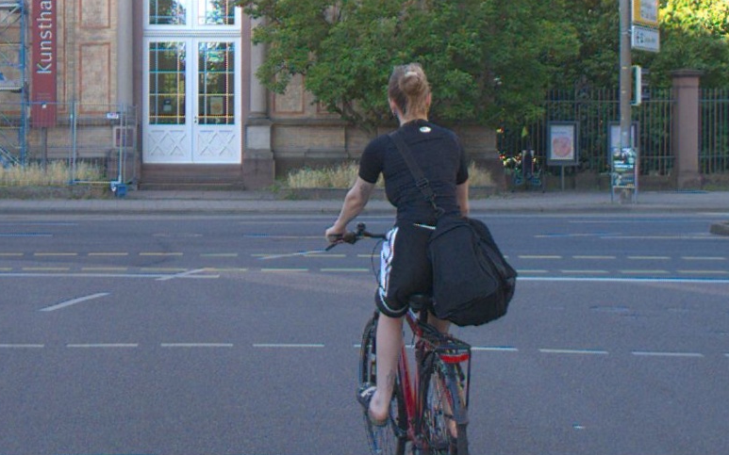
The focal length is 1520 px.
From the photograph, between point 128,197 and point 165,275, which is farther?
point 128,197

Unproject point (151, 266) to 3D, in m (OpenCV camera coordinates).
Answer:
(-2.56, 0.45, 18.19)

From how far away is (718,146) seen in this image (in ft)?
151

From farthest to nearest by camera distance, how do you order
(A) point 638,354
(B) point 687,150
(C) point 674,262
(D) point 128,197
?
1. (B) point 687,150
2. (D) point 128,197
3. (C) point 674,262
4. (A) point 638,354

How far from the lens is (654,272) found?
1786 centimetres

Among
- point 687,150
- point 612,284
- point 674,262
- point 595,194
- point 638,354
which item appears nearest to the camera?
point 638,354

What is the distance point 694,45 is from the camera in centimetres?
4395

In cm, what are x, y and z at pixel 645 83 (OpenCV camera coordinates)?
(796, -394, 4405)

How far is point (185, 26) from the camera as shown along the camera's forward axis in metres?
40.7

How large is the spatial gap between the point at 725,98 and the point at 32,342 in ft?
115

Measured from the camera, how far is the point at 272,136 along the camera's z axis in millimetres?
40499

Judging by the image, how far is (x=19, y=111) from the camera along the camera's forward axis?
131 ft

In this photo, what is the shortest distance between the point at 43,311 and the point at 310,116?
90.2 feet

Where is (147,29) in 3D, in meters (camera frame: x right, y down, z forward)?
(-5.83, -5.09, 40.54)

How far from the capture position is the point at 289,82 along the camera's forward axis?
40749 millimetres

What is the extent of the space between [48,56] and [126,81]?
11.3ft

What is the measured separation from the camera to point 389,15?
118 feet

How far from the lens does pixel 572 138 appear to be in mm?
41363

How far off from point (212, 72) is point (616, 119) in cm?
1175

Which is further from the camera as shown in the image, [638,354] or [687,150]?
[687,150]

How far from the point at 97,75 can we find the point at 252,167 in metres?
4.79

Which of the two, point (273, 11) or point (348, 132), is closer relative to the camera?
point (273, 11)

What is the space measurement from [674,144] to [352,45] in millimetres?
10993
